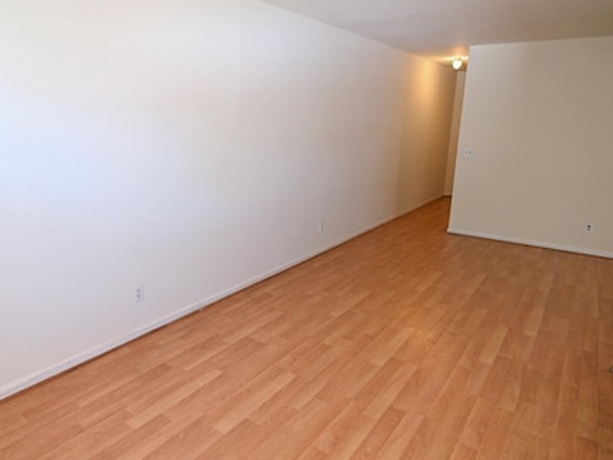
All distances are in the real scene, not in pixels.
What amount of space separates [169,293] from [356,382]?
4.89ft

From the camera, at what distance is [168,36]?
265 centimetres

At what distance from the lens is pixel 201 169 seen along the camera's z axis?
10.2 feet

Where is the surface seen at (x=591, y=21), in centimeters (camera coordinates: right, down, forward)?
(263, -198, 433)

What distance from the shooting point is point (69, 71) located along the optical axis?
6.91 ft

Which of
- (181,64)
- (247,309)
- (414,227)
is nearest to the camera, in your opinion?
(181,64)

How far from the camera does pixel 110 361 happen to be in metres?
2.55

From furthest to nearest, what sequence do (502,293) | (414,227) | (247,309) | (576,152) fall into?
(414,227) → (576,152) → (502,293) → (247,309)

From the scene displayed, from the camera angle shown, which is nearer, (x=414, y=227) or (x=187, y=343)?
(x=187, y=343)

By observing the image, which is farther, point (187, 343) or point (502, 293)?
point (502, 293)

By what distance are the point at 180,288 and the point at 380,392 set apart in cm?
163

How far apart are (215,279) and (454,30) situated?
367cm

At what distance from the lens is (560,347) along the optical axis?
329cm

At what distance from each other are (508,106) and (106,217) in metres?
5.31

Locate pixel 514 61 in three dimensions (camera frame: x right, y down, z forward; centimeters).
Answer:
(255, -213, 564)

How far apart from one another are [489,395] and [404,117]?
4.85 m

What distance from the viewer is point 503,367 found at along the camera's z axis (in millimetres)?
2958

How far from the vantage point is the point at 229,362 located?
2.68 metres

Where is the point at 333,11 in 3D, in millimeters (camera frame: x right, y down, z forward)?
(215, -1981, 3759)

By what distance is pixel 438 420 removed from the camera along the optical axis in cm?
236

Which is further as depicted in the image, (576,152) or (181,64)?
(576,152)

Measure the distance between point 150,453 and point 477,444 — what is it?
5.26 feet

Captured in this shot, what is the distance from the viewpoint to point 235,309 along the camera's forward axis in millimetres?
3454
